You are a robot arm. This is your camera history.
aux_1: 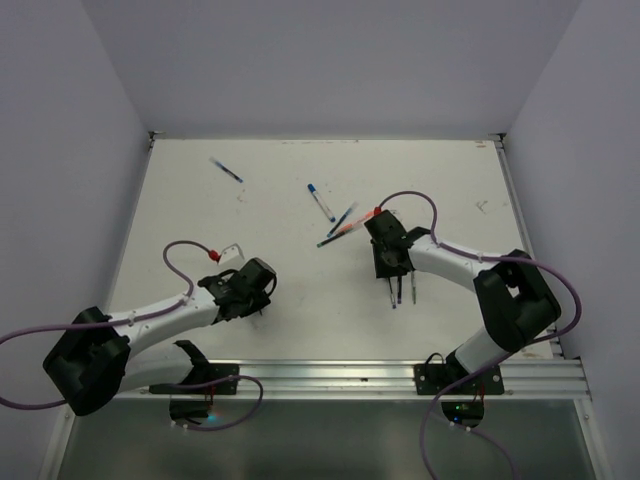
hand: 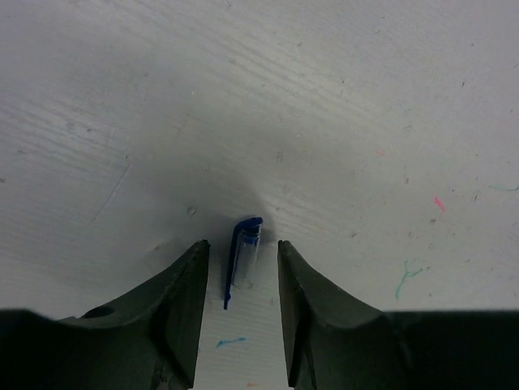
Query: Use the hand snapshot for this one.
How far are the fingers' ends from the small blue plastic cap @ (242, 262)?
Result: The small blue plastic cap @ (242, 262) lies roughly 0.5 inches from the fingertips.
